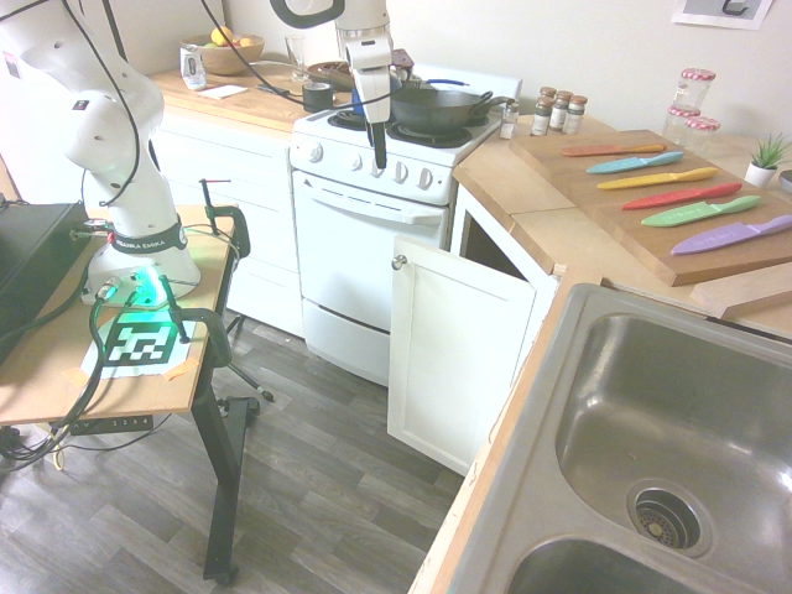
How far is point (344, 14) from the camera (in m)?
0.730
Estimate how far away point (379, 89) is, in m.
0.751
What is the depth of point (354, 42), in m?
0.751
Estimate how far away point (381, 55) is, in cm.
73.3
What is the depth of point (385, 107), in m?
0.766
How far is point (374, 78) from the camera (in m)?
0.745
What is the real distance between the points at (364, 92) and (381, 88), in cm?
2.7
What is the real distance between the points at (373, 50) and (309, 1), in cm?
10.9
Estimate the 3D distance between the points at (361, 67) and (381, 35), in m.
0.070
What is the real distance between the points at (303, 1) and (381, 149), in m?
0.252
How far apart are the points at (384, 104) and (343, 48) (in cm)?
11.1
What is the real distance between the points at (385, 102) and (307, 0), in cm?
17.6
